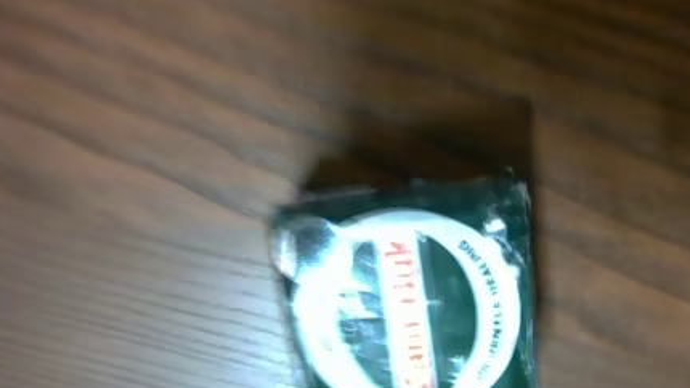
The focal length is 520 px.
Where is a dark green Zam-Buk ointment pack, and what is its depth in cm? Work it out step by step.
Position in the image: (406, 260)
Edges: (290, 311), (532, 298)
Size in the image = √((532 - 290)² + (311 - 298)²) = 242 px
Actual size ≈ 6.0 cm
Depth = focal length × actual size / size in the image = 520 × 6.0 / 242 = 12.9 cm
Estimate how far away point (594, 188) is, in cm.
14.4
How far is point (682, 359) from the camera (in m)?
0.16
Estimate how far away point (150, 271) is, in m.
0.15
